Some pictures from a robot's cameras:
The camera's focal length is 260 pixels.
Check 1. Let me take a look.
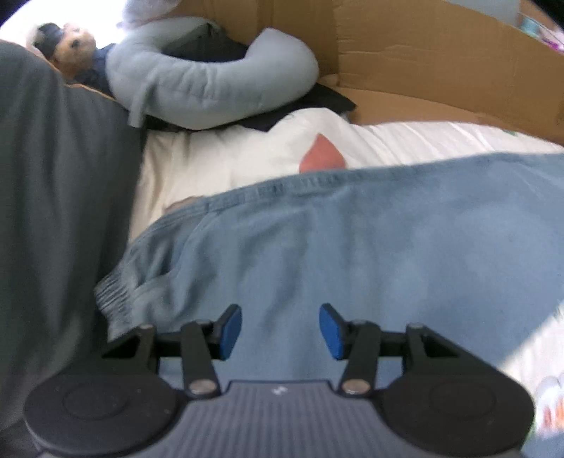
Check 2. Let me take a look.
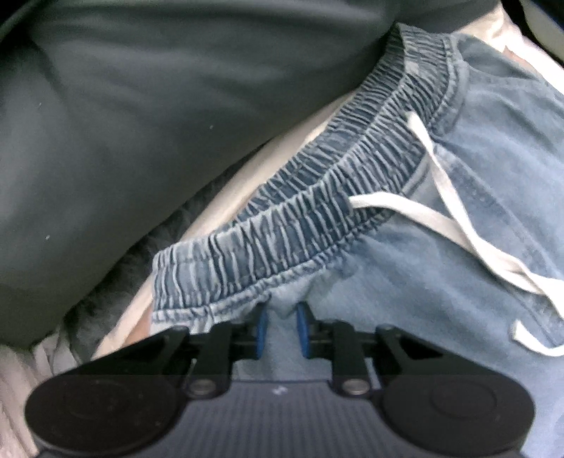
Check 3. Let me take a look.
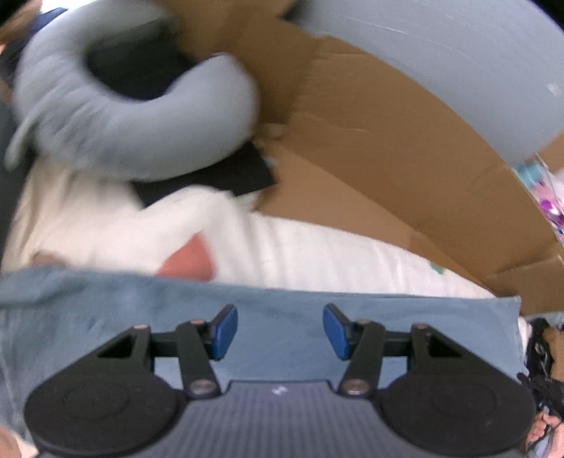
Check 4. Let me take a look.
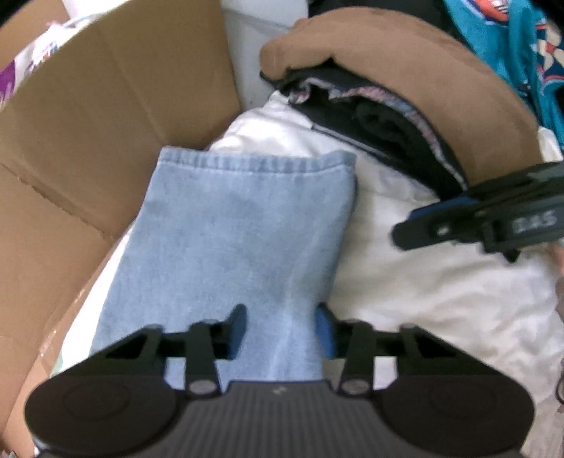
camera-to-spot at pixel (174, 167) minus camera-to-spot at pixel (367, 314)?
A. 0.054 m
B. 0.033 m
A
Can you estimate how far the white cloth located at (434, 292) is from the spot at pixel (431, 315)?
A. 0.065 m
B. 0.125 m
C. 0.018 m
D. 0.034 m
C
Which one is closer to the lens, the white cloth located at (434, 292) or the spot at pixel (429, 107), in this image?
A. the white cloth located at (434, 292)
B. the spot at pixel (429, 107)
B
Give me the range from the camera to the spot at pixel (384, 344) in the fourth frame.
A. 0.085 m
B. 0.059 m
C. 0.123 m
A
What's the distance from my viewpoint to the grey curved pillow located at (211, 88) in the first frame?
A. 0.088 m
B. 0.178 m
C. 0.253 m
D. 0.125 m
C
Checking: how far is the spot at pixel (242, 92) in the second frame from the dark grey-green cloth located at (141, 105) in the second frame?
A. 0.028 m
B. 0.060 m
B
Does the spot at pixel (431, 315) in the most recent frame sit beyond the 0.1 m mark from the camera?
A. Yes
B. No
A
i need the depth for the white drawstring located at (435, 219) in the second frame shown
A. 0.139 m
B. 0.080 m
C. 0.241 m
A
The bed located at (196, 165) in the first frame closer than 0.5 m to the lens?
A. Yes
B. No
A
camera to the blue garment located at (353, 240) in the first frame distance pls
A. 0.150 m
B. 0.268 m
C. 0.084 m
B
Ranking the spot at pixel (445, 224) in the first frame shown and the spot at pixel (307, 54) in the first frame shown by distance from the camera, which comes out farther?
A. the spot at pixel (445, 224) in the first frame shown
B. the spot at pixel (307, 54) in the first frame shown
B
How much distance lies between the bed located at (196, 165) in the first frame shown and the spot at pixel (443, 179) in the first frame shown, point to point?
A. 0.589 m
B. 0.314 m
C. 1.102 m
B
